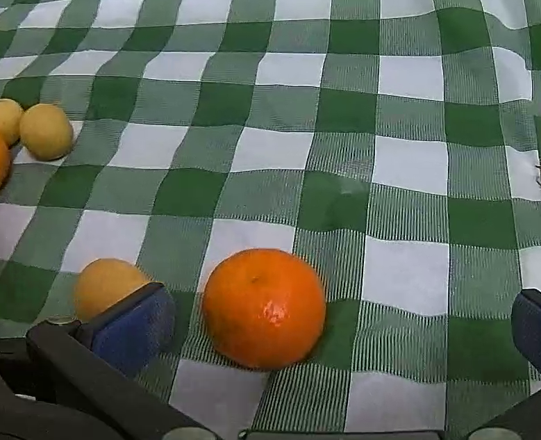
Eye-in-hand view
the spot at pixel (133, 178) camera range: 23 centimeters
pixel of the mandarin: (264, 309)
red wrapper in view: N
